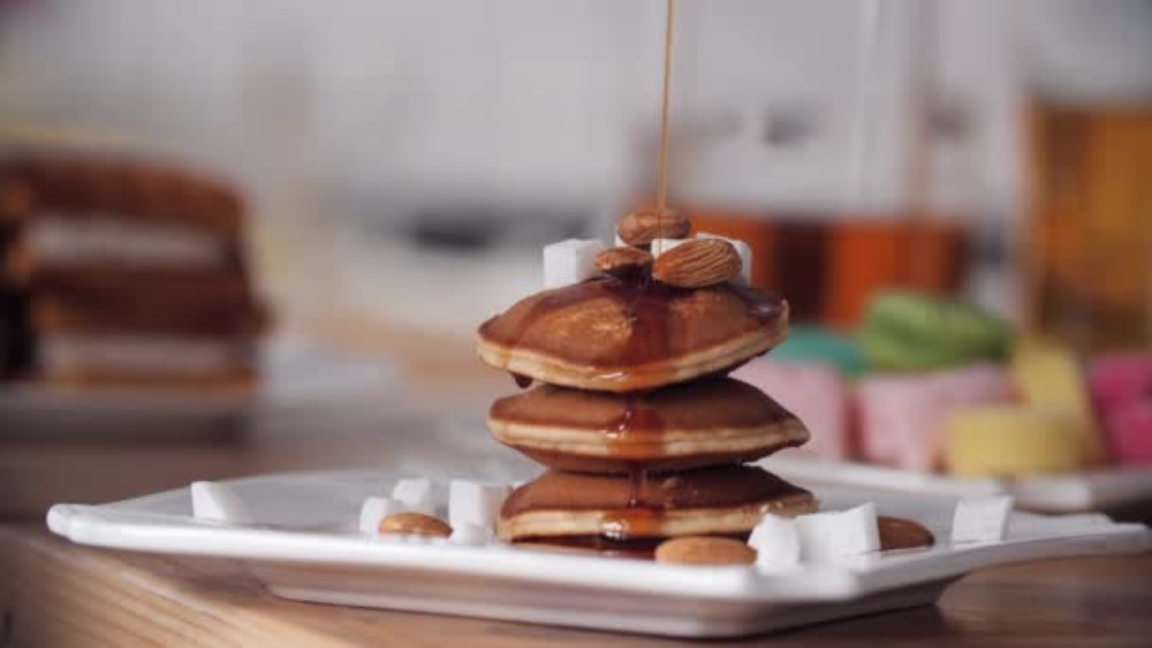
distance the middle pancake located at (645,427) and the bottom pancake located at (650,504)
0.7 inches

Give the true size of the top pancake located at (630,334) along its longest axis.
2.8 inches

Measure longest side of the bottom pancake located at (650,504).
2.8 inches

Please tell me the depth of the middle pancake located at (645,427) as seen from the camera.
25.6 inches

